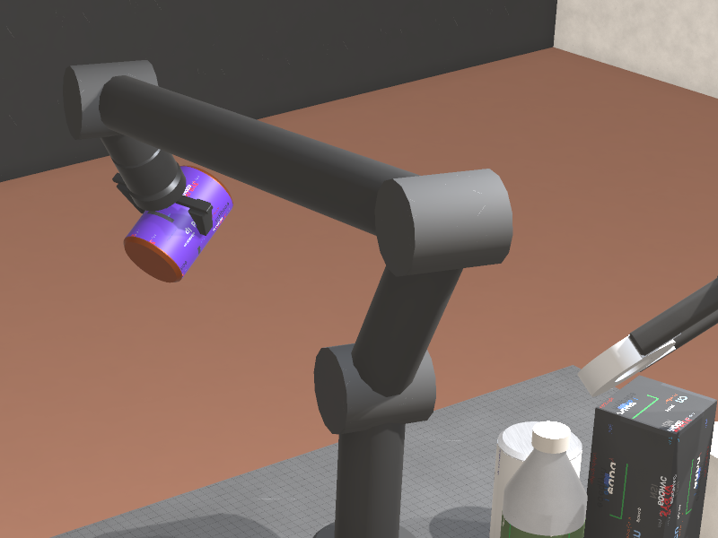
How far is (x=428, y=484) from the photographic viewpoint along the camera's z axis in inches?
70.87

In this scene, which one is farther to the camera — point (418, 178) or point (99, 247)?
point (99, 247)

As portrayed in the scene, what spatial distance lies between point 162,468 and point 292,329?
0.679m

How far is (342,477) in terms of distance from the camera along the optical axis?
1587 mm

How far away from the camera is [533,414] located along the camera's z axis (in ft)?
6.375

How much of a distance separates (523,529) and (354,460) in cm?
15.6

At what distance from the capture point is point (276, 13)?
539.3 cm

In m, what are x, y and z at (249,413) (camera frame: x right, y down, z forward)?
(-0.217, 0.288, 3.784)

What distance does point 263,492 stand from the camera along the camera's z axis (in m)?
1.773

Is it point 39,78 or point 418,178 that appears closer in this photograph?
point 418,178

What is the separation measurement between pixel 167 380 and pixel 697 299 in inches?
104.70

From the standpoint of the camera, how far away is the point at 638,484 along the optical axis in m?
1.521

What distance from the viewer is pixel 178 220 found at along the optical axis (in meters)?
2.004

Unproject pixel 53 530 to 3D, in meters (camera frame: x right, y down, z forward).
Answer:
(-0.537, 0.460, 3.344)

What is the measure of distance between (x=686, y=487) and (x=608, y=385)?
207mm

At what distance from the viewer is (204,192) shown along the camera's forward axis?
2.022 meters

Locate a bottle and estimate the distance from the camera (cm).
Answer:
[545, 490], 149.7 cm

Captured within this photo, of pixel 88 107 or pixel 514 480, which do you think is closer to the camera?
pixel 514 480
